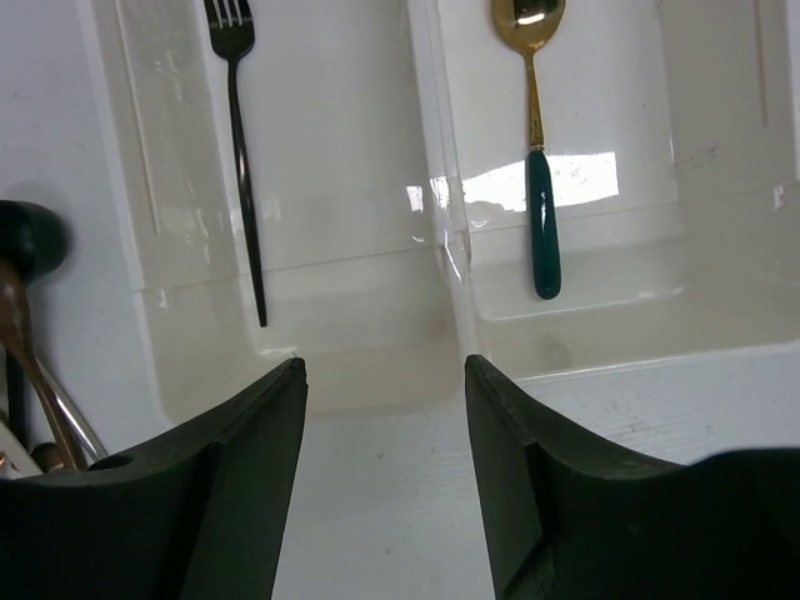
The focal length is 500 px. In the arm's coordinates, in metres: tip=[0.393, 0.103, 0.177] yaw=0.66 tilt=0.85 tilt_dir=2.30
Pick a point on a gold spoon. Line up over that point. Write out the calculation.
Gold spoon: at (534, 125)
Going straight down, the gripper lands at: (414, 329)
Offset right in the image ≈ 0.068 m
Offset up in the image ≈ 0.114 m
Image right, in the arm's axes = (cos(yaw), sin(yaw)) = (cos(0.66), sin(0.66)) = (0.790, 0.613)
Image up, in the arm's axes = (-sin(yaw), cos(yaw)) = (-0.613, 0.790)
Move = offset right × image right + offset up × image up = 0.068 × (0.790, 0.613) + 0.114 × (-0.613, 0.790) = (-0.016, 0.132) m
New position = tip + move = (0.393, 0.103) + (-0.016, 0.132) = (0.377, 0.235) m
Distance to move = √((-0.016)² + 0.132²) = 0.133 m
Lined up before moving (within 0.02 m)? 0.133 ≥ 0.02, so no
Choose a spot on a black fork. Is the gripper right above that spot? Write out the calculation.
Black fork: at (238, 151)
Going straight down, the gripper lands at: (414, 329)
Offset right in the image ≈ -0.102 m
Offset up in the image ≈ 0.105 m
Image right, in the arm's axes = (cos(yaw), sin(yaw)) = (cos(0.66), sin(0.66)) = (0.790, 0.613)
Image up, in the arm's axes = (-sin(yaw), cos(yaw)) = (-0.613, 0.790)
Move = offset right × image right + offset up × image up = -0.102 × (0.790, 0.613) + 0.105 × (-0.613, 0.790) = (-0.145, 0.020) m
New position = tip + move = (0.393, 0.103) + (-0.145, 0.020) = (0.248, 0.123) m
Distance to move = √((-0.145)² + 0.020²) = 0.146 m
Lined up (within 0.02 m)? 0.146 ≥ 0.02, so no
